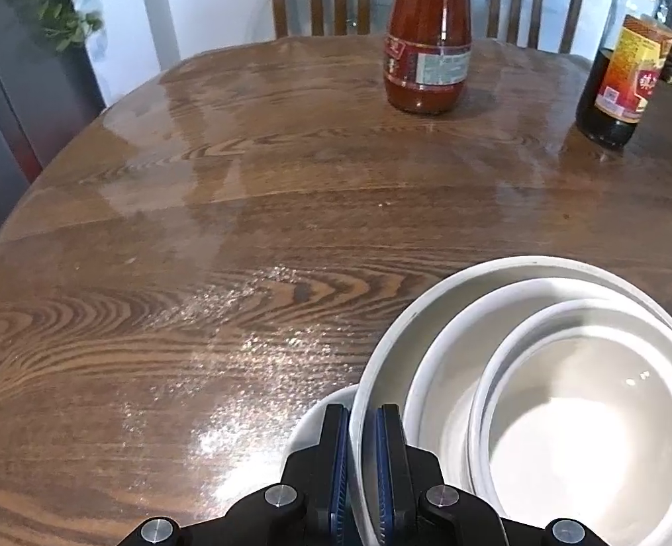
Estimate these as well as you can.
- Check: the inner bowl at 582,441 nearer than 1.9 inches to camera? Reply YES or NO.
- NO
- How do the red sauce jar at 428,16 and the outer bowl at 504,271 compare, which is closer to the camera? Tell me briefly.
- The outer bowl is nearer.
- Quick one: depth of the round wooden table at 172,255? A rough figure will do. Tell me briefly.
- Approximately 10 inches.
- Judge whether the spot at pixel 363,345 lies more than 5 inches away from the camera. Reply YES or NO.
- YES
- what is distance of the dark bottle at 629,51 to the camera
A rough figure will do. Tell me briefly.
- 9 inches or so.
